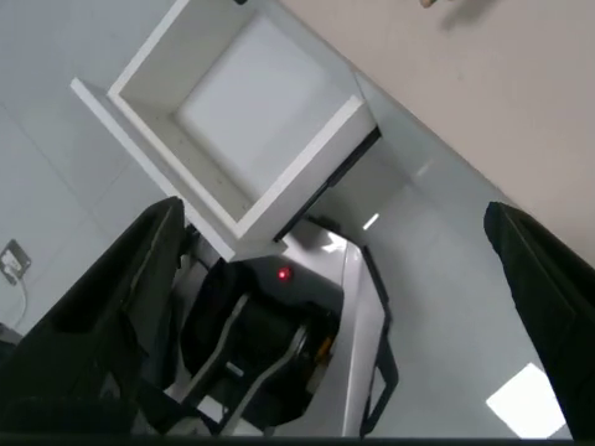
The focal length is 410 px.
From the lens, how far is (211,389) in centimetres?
86.7

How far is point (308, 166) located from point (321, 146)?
0.110 feet

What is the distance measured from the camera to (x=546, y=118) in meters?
0.221

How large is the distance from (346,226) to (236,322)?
1.133 feet

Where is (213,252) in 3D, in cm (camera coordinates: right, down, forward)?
(-18.7, 6.4, 90.8)

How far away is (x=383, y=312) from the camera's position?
0.812 meters

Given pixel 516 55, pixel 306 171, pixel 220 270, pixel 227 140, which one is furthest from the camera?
pixel 220 270

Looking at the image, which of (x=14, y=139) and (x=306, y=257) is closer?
(x=306, y=257)

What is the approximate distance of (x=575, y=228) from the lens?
21.5 cm

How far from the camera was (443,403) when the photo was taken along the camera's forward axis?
37.22 inches

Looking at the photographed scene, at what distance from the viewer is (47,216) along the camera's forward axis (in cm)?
134.6

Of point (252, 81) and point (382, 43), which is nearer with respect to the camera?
point (382, 43)

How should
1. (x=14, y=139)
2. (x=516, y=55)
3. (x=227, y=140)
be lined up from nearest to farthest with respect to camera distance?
(x=516, y=55) → (x=227, y=140) → (x=14, y=139)

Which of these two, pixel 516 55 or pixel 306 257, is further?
pixel 306 257

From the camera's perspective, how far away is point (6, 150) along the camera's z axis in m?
1.387

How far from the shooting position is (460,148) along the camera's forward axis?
233 mm

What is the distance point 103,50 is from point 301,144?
0.911m

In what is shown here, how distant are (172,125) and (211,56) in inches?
5.46

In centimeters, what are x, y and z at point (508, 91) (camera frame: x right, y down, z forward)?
(12.0, -7.5, 22.6)

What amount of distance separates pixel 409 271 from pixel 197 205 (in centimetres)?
56.6

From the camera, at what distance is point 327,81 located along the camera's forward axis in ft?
2.100

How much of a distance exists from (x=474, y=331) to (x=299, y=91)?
0.658 m

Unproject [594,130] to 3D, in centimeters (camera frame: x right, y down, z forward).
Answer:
(16.1, -5.0, 21.5)
